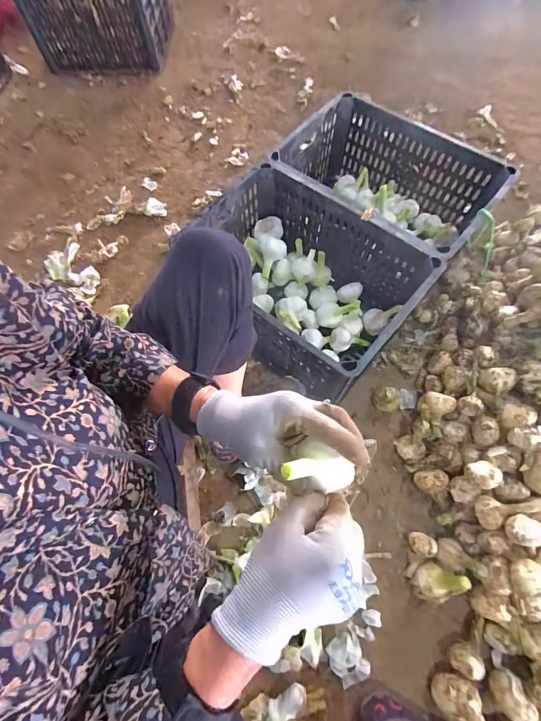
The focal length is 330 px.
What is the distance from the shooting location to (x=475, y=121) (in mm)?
1080

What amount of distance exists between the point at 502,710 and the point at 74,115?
1.74 m

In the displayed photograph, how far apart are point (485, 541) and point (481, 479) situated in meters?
0.10

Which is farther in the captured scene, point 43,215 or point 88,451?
point 43,215

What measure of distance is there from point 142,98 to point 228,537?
132.8 centimetres

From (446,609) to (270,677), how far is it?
0.34m

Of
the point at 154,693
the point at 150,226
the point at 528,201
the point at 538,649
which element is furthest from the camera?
the point at 528,201

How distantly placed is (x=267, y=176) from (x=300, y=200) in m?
0.09

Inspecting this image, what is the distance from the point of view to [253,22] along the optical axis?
3.917 feet

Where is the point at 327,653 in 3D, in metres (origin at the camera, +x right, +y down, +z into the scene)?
(0.095, 0.521, 0.553)

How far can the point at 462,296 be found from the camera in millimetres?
777

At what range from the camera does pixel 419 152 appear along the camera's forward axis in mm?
810

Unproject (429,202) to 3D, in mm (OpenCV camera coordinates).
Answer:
(381, -380, 867)

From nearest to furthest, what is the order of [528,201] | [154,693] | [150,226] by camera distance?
[154,693] → [150,226] → [528,201]

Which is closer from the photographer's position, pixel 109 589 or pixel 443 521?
pixel 109 589

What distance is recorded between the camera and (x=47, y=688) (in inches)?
6.86

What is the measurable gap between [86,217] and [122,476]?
2.956 feet

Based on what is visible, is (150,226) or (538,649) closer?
(538,649)

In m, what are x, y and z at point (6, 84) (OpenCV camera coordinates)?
(-0.863, -0.880, 1.067)

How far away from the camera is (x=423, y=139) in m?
0.79

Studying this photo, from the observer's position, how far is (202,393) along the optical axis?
1.036ft

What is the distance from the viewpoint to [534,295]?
26.44 inches

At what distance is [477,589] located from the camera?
21.73 inches
